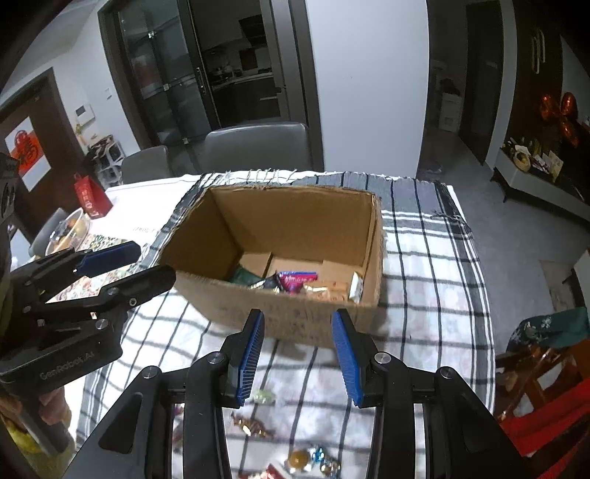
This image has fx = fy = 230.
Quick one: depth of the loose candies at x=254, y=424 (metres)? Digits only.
0.229
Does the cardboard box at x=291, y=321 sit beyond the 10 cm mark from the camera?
Yes
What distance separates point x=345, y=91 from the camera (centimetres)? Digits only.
95.7
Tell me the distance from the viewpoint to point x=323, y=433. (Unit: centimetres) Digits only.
21.6
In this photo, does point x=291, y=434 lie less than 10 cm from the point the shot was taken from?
No
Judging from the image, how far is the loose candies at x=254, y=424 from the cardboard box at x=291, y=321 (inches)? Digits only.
6.4
